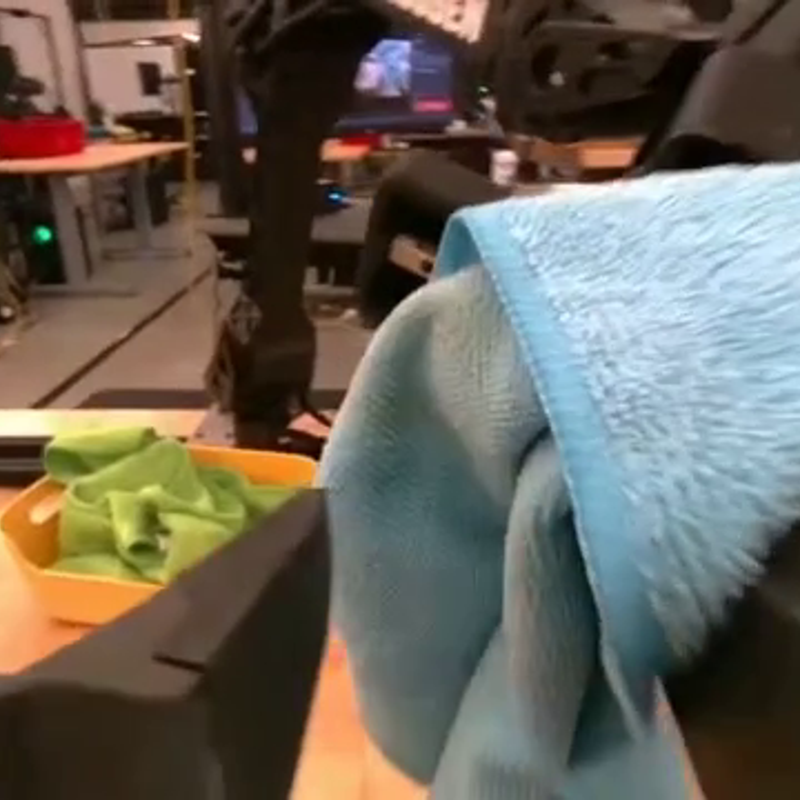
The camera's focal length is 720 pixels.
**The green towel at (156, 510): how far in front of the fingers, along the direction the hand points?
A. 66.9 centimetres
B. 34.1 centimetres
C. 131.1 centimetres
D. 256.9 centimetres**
B

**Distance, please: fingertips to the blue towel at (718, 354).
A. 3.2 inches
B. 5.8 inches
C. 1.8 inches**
C

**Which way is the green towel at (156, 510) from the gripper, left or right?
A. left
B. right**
A

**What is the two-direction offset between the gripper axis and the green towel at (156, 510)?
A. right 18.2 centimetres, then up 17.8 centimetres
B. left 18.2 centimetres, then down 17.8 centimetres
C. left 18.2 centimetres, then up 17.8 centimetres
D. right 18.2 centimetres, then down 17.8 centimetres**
B

